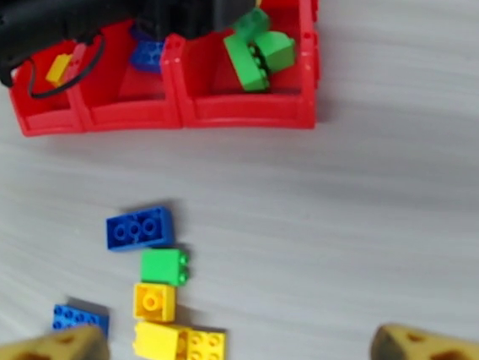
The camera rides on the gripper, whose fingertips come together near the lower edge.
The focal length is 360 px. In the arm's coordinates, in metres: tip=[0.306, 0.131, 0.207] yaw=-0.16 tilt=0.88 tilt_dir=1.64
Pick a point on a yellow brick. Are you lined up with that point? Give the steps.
Yellow brick: pixel (160, 342)
Where the gripper would land if it went straight down: (313, 318)
Offset right in the image ≈ -0.120 m
Offset up in the image ≈ -0.020 m
Image right, in the arm's axes = (cos(yaw), sin(yaw)) = (cos(-0.16), sin(-0.16)) = (0.987, -0.159)
Image up, in the arm's axes = (-sin(yaw), cos(yaw)) = (0.159, 0.987)
Move = offset right * image right + offset up * image up = -0.120 * (0.987, -0.159) + (-0.020) * (0.159, 0.987) = (-0.122, -0.001) m
Goal = tip + move = (0.306, 0.131) + (-0.122, -0.001) = (0.184, 0.130) m
Distance to move = sqrt((-0.122)^2 + (-0.001)^2) = 0.122 m
Lined up (within 0.02 m)? 0.122 >= 0.02, so no
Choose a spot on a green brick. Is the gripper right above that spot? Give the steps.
Green brick: pixel (163, 265)
Where the gripper would land if it went straight down: (313, 318)
Offset right in the image ≈ -0.127 m
Offset up in the image ≈ 0.047 m
Image right, in the arm's axes = (cos(yaw), sin(yaw)) = (cos(-0.16), sin(-0.16)) = (0.987, -0.159)
Image up, in the arm's axes = (-sin(yaw), cos(yaw)) = (0.159, 0.987)
Move = offset right * image right + offset up * image up = -0.127 * (0.987, -0.159) + 0.047 * (0.159, 0.987) = (-0.118, 0.067) m
Goal = tip + move = (0.306, 0.131) + (-0.118, 0.067) = (0.188, 0.198) m
Distance to move = sqrt((-0.118)^2 + 0.067^2) = 0.136 m
Lined up (within 0.02 m)? 0.136 >= 0.02, so no
